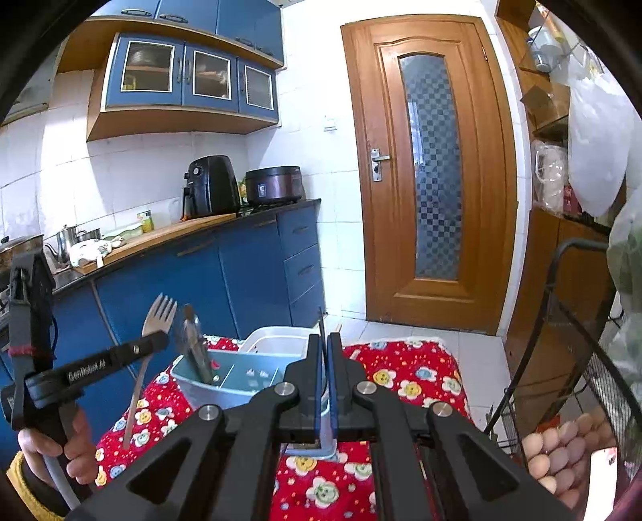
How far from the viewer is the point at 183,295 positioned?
70.8cm

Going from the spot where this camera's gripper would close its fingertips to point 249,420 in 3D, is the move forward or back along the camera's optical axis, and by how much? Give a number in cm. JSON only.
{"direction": "back", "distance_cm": 6.6}

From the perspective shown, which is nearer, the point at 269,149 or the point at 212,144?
the point at 212,144

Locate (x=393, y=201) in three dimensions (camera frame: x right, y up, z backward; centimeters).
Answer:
(38.0, 40.8, -122.1)

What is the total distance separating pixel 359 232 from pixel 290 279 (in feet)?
1.595

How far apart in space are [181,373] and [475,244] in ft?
4.390

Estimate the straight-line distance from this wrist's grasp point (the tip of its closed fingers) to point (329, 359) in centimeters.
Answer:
2.6

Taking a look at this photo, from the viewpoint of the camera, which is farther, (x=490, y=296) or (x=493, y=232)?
(x=490, y=296)

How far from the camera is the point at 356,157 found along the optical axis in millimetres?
1236

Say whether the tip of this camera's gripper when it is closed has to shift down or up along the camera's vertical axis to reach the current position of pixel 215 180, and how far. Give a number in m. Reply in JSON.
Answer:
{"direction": "up", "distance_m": 0.465}

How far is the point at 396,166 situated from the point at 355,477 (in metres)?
1.281

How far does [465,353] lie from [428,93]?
1402mm

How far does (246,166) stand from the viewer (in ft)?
5.022

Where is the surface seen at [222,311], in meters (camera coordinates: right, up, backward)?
(-0.375, -0.124, -0.874)

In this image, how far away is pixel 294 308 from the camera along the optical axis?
1335 millimetres

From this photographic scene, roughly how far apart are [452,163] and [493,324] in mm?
943

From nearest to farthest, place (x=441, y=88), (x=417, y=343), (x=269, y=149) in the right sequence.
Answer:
(x=417, y=343) → (x=441, y=88) → (x=269, y=149)

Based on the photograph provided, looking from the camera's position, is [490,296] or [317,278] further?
[317,278]

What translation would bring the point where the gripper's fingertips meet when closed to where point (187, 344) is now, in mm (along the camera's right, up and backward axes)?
(-174, -48, -145)

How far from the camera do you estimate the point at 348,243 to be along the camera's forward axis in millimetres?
1459

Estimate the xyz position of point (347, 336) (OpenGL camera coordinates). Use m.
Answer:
(0.156, -0.353, -1.463)

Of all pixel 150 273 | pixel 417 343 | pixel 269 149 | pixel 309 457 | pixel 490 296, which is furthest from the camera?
pixel 269 149

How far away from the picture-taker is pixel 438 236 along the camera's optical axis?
1194 millimetres

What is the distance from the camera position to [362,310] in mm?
1596

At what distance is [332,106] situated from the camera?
3.802 ft

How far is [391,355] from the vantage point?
0.426m

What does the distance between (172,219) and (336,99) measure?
1118 millimetres
